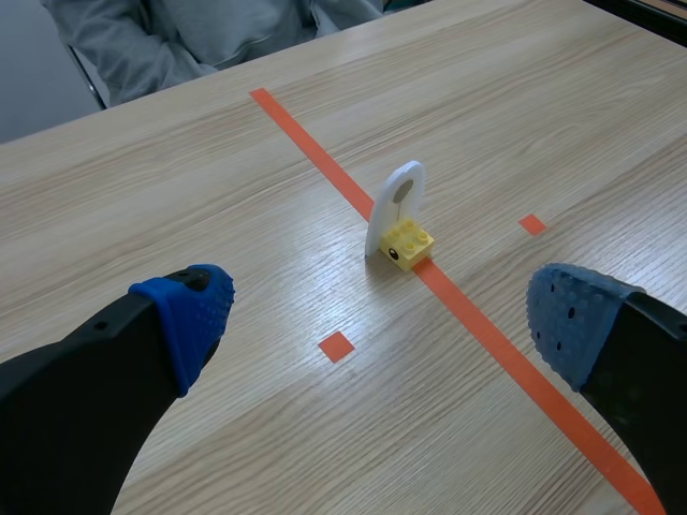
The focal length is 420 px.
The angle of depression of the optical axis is 55 deg.
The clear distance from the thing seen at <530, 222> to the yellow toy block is 3.8 inches.
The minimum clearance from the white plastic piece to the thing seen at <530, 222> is 3.9 inches.
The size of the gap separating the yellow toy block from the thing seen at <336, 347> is 2.9 inches.
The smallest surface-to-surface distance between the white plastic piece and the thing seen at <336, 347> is 2.9 inches.
